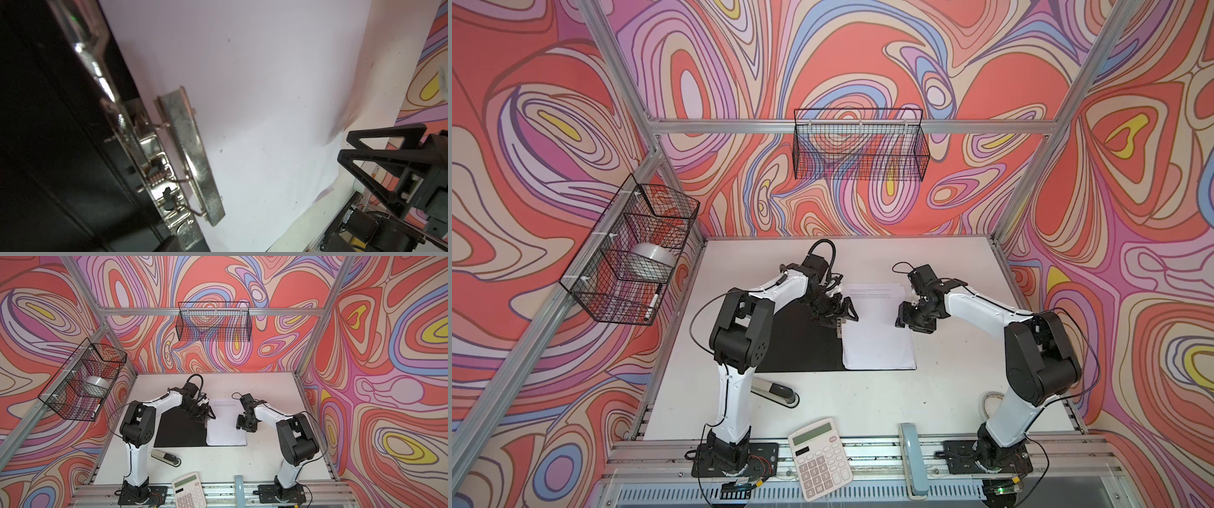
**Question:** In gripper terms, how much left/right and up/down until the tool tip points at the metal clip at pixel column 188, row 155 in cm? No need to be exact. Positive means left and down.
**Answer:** [3, -5]

